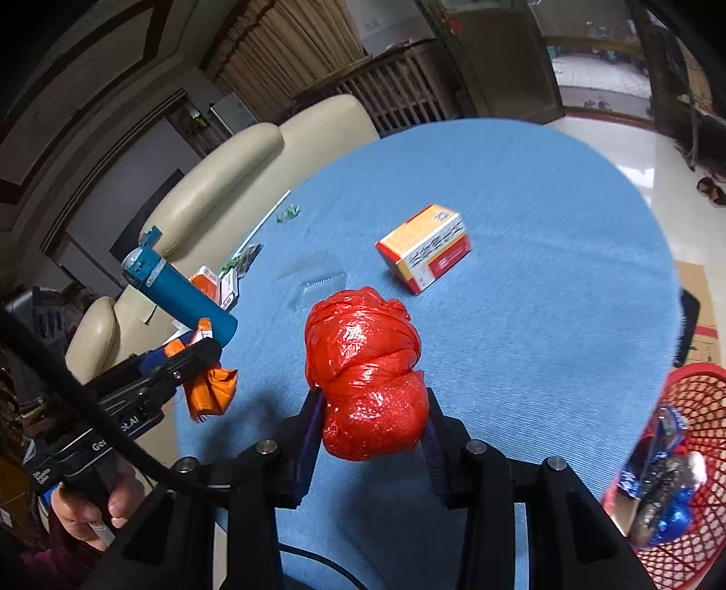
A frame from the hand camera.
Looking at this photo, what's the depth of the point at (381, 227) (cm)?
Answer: About 38.3 cm.
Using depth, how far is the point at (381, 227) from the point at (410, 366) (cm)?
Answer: About 31.4 cm.
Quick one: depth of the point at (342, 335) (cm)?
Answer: About 10.8 cm.
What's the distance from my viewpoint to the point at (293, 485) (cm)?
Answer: About 6.6 cm.
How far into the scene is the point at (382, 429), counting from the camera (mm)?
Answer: About 93 mm.
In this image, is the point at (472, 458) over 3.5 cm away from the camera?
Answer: Yes.
